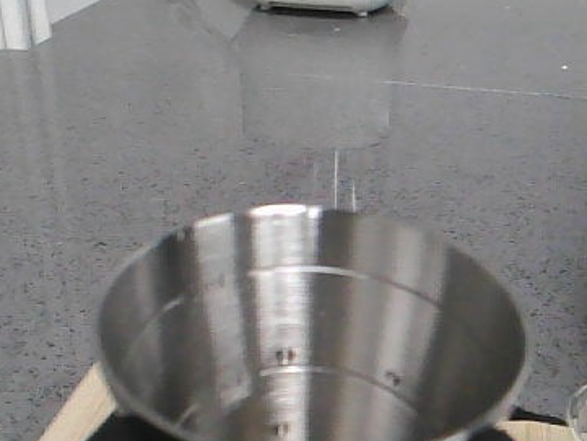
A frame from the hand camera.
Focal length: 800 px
the spot at pixel (374,147) or the spot at pixel (96,321) in front: the spot at pixel (96,321)
the spot at pixel (321,261) depth: 0.109 m
closest between the spot at pixel (503,313) and the spot at pixel (534,384): the spot at pixel (503,313)
the spot at pixel (204,415) range from camera: 0.107 m
estimated depth of the spot at pixel (473,438): 0.089 m
distance from the spot at pixel (473,438) to the spot at pixel (534,384): 0.292 m
